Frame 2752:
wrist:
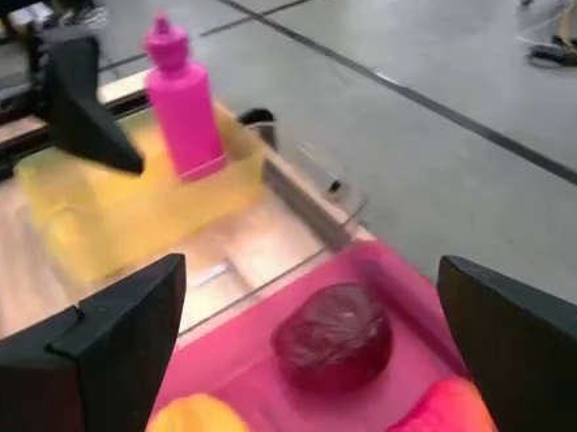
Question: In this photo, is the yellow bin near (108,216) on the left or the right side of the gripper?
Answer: left

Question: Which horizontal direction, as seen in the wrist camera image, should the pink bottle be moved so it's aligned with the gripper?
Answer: right

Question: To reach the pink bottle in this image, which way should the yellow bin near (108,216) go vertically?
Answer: up

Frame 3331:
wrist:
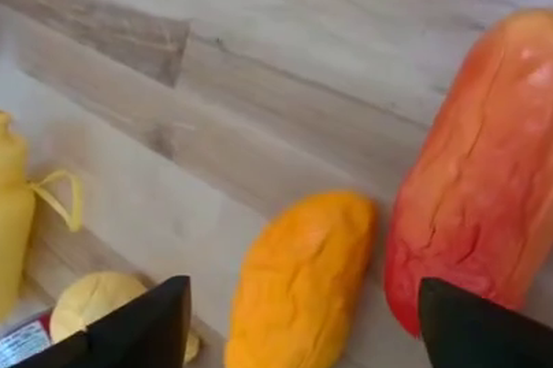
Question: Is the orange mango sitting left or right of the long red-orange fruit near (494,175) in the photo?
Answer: left

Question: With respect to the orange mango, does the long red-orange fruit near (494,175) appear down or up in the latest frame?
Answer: up

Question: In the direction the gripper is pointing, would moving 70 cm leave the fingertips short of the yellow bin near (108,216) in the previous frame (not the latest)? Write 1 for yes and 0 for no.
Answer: 0

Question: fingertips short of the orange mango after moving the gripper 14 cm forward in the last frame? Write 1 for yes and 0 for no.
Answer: 0

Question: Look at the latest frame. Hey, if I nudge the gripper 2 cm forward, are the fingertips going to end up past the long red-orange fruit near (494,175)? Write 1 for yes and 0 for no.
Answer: 0

